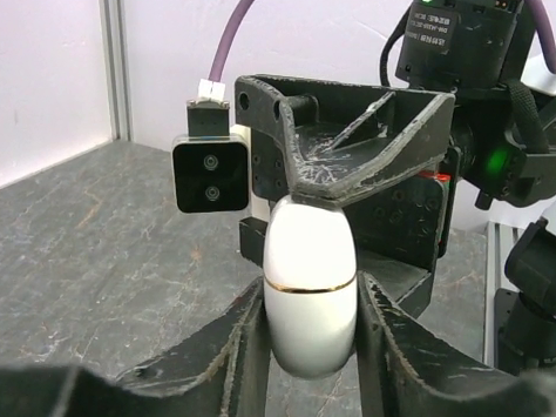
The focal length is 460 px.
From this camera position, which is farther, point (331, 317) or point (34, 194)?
point (34, 194)

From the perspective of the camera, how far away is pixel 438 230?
0.594 ft

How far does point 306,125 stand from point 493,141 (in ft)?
0.46

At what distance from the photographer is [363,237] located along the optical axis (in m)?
0.20

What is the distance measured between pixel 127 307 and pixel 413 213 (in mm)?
403

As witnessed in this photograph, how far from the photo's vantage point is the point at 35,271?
0.55m

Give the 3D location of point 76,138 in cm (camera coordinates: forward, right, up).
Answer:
(87.3, -36.3, 12.7)

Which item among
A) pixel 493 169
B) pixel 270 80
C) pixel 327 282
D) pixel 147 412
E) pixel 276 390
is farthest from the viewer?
pixel 276 390

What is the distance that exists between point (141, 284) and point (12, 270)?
147mm

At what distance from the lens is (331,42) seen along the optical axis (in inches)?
28.86

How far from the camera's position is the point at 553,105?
270mm

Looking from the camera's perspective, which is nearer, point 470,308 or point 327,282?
point 327,282

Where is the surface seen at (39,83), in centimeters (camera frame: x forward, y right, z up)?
(77.4, -37.8, 19.7)

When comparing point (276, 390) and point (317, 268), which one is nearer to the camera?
point (317, 268)

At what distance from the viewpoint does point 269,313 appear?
0.11 meters

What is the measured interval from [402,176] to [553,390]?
11.9 centimetres

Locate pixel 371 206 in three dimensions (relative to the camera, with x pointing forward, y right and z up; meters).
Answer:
(0.197, 0.040, 0.001)

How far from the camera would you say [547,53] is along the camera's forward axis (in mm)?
268

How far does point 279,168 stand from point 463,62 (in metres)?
0.11

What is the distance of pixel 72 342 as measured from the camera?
1.502 feet

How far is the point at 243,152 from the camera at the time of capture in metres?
0.26

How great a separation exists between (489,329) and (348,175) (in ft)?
1.55

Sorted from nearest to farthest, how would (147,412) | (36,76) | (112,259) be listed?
(147,412) < (112,259) < (36,76)
